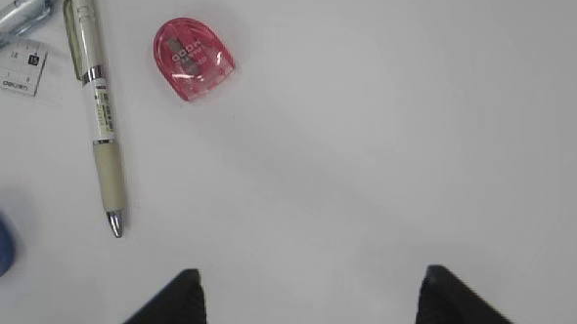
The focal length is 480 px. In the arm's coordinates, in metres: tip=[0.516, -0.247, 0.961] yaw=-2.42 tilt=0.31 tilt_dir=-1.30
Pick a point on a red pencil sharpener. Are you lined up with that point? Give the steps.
Red pencil sharpener: pixel (194, 61)
Spot straight below the gripper: (265, 181)
Gap right in the image ~ -0.038 m
Gap up in the image ~ 0.069 m
Image right, in the arm's axes = (cos(yaw), sin(yaw)) = (cos(-2.42), sin(-2.42)) = (-0.751, -0.661)
Image up, in the arm's axes = (-sin(yaw), cos(yaw)) = (0.661, -0.751)
Move = gap right * image right + gap up * image up = -0.038 * (-0.751, -0.661) + 0.069 * (0.661, -0.751) = (0.074, -0.027) m
Target = tip + move = (0.516, -0.247) + (0.074, -0.027) = (0.590, -0.274) m
Length of the move = sqrt(0.074**2 + (-0.027)**2) = 0.079 m
Lined up (within 0.02 m)? 0.079 >= 0.02, so no
